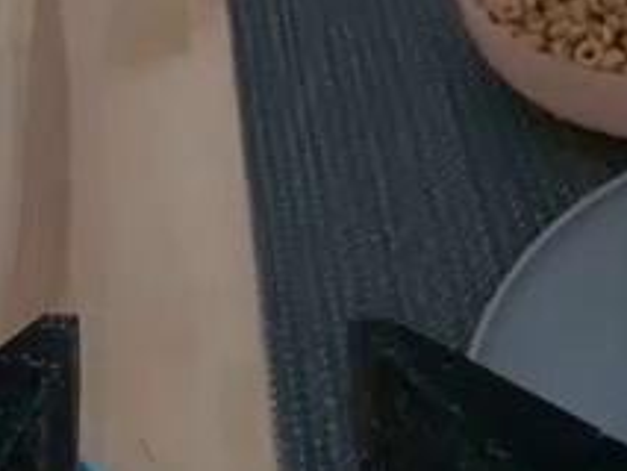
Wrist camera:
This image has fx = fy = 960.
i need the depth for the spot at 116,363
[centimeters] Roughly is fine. Close to 40 cm.
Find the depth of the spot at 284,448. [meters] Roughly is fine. The spot at 284,448 sits about 0.37 m away.
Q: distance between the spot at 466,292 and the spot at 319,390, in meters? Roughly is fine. Looks like 0.07 m.
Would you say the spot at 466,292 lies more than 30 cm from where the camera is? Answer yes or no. yes
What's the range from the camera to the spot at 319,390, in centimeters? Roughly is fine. I'd estimate 38 cm.
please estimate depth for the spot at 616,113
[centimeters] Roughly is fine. Looks like 39 cm.
